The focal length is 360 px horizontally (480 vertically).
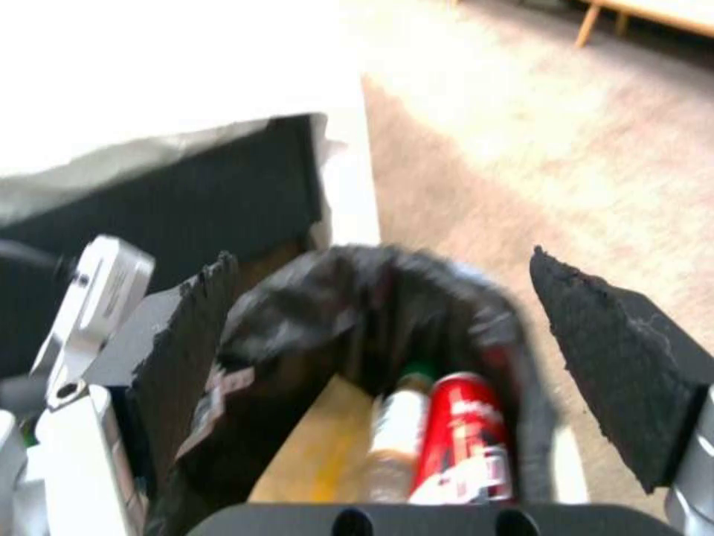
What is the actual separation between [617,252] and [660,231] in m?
0.122

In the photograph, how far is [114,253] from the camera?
0.736ft

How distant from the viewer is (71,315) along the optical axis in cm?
21.5

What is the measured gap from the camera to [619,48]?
136.3 cm

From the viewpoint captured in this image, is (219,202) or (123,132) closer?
(123,132)

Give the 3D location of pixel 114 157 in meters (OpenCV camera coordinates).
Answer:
(-0.278, -0.093, 0.406)

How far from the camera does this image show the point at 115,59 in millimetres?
385

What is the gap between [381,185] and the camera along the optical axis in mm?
953

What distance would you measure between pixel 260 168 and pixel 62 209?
22.9 centimetres

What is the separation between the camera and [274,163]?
1.664ft

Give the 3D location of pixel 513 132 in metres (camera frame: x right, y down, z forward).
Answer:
(0.451, -0.298, 1.061)

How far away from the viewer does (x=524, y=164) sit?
95.7 cm

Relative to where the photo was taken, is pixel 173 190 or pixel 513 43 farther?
pixel 513 43

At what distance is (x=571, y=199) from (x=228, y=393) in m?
0.867

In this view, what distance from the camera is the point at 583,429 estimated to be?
1.774ft

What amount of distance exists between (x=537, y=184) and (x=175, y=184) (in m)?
0.812

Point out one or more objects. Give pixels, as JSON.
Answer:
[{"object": "glossy red can", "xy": [465, 439]}]

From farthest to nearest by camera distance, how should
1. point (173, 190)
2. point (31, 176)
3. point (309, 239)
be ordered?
point (309, 239) > point (173, 190) > point (31, 176)
